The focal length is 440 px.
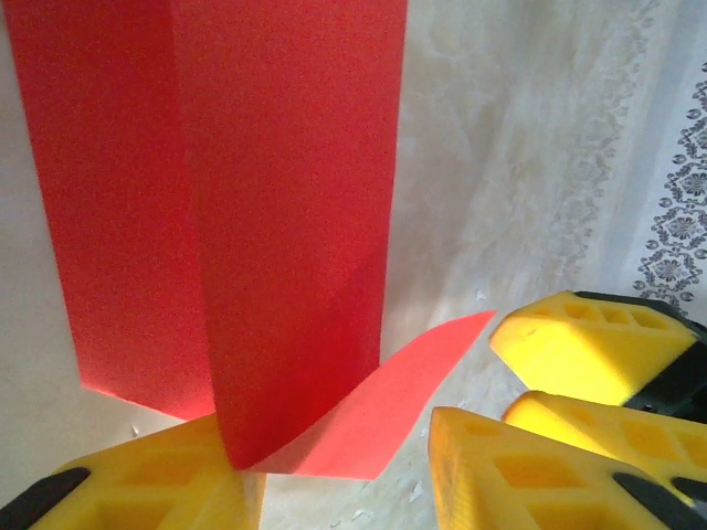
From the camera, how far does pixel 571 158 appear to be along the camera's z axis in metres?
0.313

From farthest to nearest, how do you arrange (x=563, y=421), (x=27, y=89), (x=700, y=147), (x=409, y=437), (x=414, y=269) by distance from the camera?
1. (x=700, y=147)
2. (x=409, y=437)
3. (x=414, y=269)
4. (x=563, y=421)
5. (x=27, y=89)

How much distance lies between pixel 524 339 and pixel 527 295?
176mm

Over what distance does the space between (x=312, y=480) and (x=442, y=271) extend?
0.328 feet

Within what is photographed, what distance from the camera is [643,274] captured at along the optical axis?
2.002 feet

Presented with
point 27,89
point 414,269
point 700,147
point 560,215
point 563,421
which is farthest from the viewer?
point 700,147

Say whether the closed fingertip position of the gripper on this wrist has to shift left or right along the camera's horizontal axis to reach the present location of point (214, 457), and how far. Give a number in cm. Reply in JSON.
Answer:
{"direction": "left", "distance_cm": 2.1}

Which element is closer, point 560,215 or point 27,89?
point 27,89

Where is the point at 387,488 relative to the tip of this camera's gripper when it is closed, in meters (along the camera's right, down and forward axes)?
(0.019, 0.072, 0.115)

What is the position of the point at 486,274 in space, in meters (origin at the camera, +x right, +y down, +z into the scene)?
(0.077, 0.003, 0.237)

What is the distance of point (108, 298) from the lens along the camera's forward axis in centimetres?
7.8

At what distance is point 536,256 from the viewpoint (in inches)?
12.10

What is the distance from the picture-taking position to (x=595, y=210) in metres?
0.441

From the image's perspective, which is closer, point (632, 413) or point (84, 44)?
point (84, 44)

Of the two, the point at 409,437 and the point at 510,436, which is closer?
the point at 510,436

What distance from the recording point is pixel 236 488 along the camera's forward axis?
7.0cm

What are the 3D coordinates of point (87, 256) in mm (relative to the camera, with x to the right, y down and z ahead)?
(-44, -2, 74)

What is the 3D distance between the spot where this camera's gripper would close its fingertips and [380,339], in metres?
0.074

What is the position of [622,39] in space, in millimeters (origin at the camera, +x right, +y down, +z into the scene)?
(217, -181, 338)

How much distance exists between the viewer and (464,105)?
0.554 feet

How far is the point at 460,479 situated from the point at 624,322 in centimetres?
11.6

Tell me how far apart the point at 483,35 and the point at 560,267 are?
0.268m

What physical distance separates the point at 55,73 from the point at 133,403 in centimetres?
6.4

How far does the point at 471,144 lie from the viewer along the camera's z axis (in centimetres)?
18.2

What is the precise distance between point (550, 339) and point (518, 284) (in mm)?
145

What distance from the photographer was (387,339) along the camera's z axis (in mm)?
170

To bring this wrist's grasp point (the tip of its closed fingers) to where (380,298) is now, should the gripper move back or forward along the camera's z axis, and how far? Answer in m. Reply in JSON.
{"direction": "forward", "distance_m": 0.059}
